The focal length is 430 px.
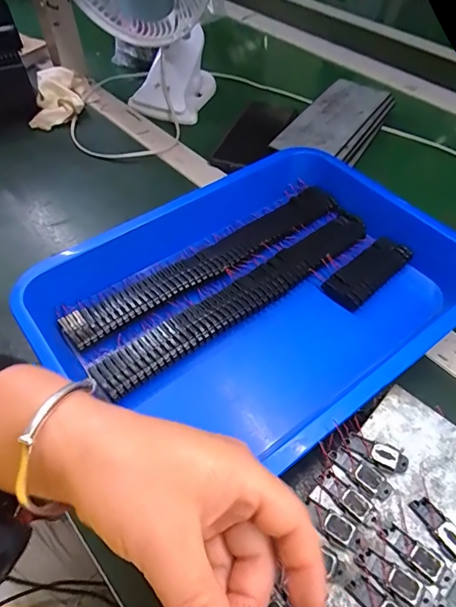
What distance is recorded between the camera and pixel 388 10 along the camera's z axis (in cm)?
115.0

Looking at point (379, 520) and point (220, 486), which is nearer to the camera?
point (220, 486)

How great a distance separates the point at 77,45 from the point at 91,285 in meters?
0.482

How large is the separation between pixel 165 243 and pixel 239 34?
61.4 centimetres

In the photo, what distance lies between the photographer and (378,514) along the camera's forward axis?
0.253 metres

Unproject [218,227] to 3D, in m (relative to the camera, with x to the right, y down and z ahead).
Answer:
(-0.010, -0.083, 0.474)

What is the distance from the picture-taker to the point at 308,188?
1.628ft

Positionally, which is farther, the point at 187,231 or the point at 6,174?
the point at 6,174

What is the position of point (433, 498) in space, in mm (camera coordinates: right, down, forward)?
(123, 116, 259)

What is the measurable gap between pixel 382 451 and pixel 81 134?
543 mm

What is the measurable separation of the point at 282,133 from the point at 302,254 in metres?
0.208

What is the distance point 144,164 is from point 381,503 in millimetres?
455

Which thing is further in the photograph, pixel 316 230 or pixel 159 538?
pixel 316 230

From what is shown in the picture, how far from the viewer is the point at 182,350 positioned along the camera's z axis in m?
0.362

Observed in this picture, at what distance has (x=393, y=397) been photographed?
11.73 inches

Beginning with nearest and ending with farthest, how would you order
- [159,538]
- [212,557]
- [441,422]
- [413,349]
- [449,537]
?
[159,538]
[212,557]
[449,537]
[441,422]
[413,349]

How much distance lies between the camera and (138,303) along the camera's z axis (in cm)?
39.1

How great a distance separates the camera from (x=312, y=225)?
1.520 ft

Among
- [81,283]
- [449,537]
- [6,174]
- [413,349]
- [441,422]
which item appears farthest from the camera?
[6,174]

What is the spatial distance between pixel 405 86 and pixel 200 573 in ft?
2.493

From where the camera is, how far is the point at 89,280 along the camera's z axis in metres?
0.408

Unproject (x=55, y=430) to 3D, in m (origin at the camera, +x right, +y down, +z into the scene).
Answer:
(-0.075, 0.055, 0.189)

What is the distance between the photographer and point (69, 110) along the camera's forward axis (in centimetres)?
60.9
